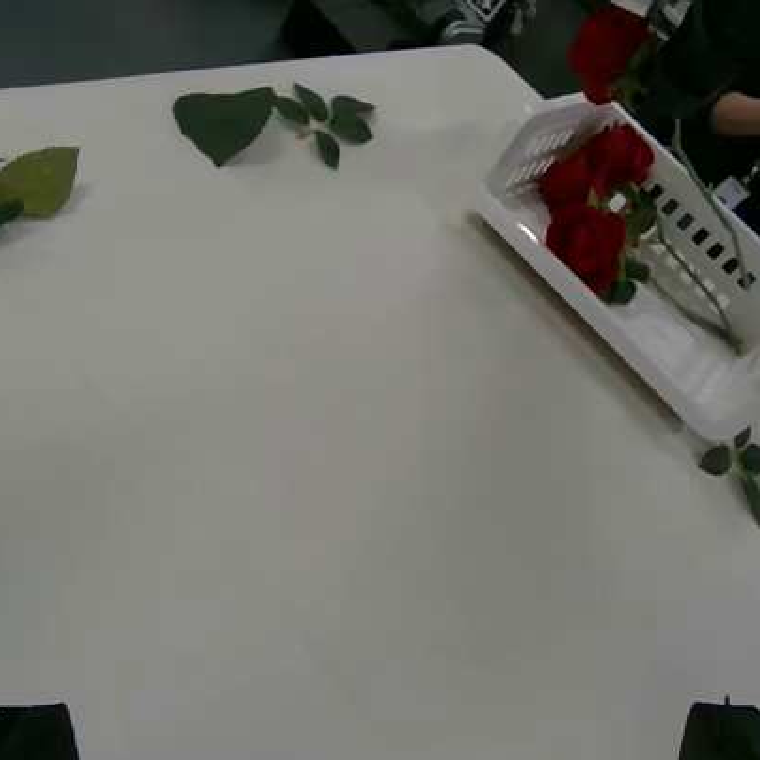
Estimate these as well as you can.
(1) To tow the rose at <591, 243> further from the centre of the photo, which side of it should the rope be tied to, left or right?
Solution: right
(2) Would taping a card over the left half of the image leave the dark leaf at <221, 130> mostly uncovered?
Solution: no
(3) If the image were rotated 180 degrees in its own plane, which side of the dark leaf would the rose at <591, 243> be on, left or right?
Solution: left
